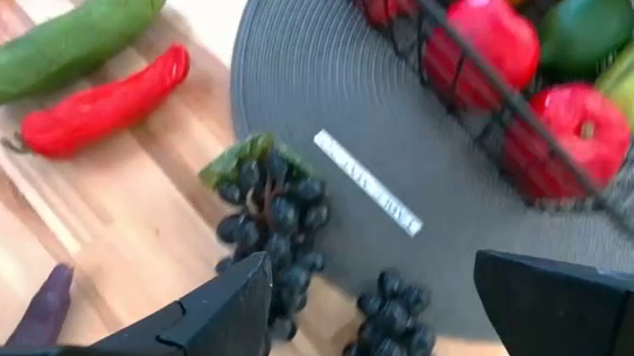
> What is the distance between the camera and the grapes at (394, 340)? No need to be exact. Reply in plain English.
Maybe 20 cm.
> Find the left/right offset of the grapes at (394, 340) relative to the tips of the gripper. No need to be exact. Reply in plain English.
I'd say 2 cm right.
> Using the camera on my hand, how far up or down is the grapes at (394, 340) from where I point? No need to be exact. Reply in plain English.
Around 9 cm down, I think.
